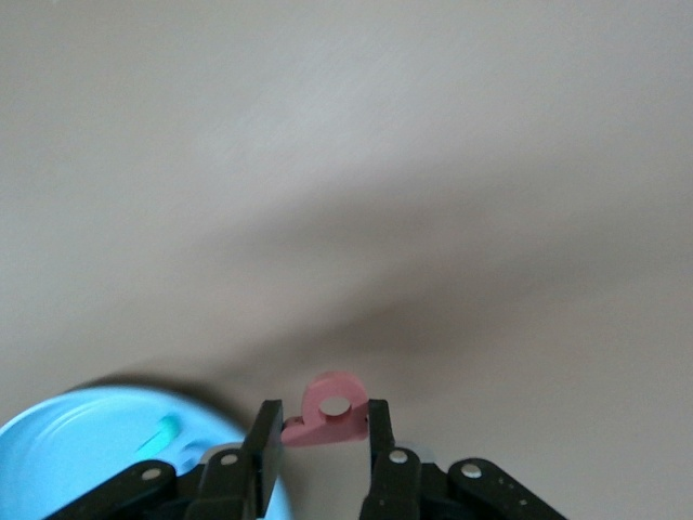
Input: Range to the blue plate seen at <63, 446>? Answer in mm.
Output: The distance from the camera to the blue plate seen at <63, 446> comes out to 265 mm.
